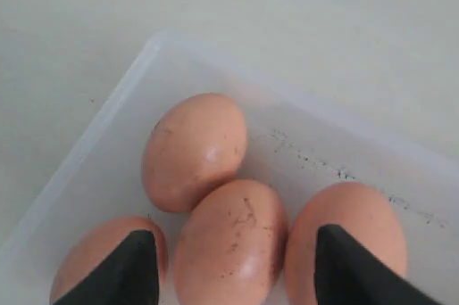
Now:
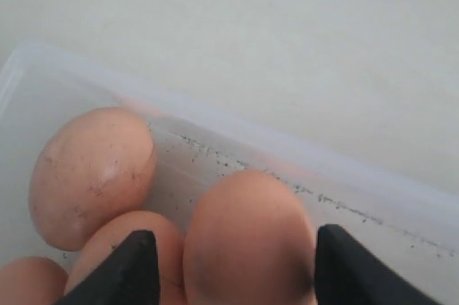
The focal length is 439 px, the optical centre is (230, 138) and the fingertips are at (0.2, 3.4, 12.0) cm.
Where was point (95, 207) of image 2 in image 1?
[201, 177]
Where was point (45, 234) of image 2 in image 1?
[154, 195]
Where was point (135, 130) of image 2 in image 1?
[239, 116]
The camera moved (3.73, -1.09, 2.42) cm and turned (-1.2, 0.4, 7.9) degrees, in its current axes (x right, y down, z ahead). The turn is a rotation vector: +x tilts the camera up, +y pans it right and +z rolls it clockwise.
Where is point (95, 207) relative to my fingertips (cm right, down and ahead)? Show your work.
Same point in image 1: (201, 177)
Lens distortion: small
Without the rotation = (201, 177) rotated by (1.2, -0.4, -7.9) degrees = (203, 172)
Disparity in x = 203 - 95 = 108 px
Pixels from centre = 203 - 230 = -27 px
Depth = (focal length · move right - pixels from centre · move ahead) / disparity = (439 · 3.73 - (-27) · 2.42) / 108 = (1637.47 - (-65.34)) / 108 = 1702.81 / 108 = 15.8 cm
Right of the camera = (x - centre x) · depth / focal length = (95 - 230) · 15.8 / 439 = -4.9 cm
Down from the camera = (y - centre y) · depth / focal length = (207 - 138) · 15.8 / 439 = 2.5 cm
Offset = (right, down, depth) - fingertips = (-4.9, 2.5, 15.8) - (0.2, 3.4, 12.0) = (-5.1, -0.9, 3.8) cm
Would the fingertips close on that exact spot? no
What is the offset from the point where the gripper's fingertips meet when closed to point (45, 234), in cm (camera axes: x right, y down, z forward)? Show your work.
Same point in image 1: (154, 195)
Lens distortion: small
Without the rotation = (154, 195) rotated by (1.2, -0.4, -7.9) degrees = (159, 196)
Disparity in x = 159 - 45 = 114 px
Pixels from centre = 159 - 230 = -71 px
Depth = (focal length · move right - pixels from centre · move ahead) / disparity = (439 · 3.73 - (-71) · 2.42) / 114 = (1637.47 - (-171.82)) / 114 = 1809.29 / 114 = 15.9 cm
Right of the camera = (x - centre x) · depth / focal length = (45 - 230) · 15.9 / 439 = -6.7 cm
Down from the camera = (y - centre y) · depth / focal length = (234 - 138) · 15.9 / 439 = 3.5 cm
Offset = (right, down, depth) - fingertips = (-6.7, 3.5, 15.9) - (0.2, 3.4, 12.0) = (-6.9, 0.1, 3.9) cm
Would the fingertips close on that exact spot? no
